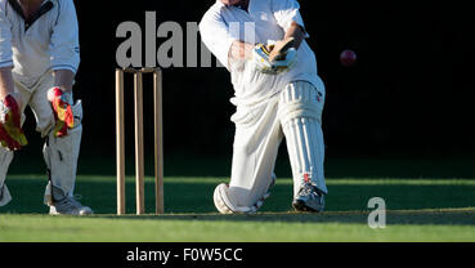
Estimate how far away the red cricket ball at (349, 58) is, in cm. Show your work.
Edges: (339, 57), (357, 57)
Physical size ≈ 11.0 cm
Size in pixels = 357 - 339 = 18 px
Focal length ≈ 2420 px
Distance from the camera = focal length × physical size / size in pixels = 2420 × 11.0 / 18 = 1478.9 cm
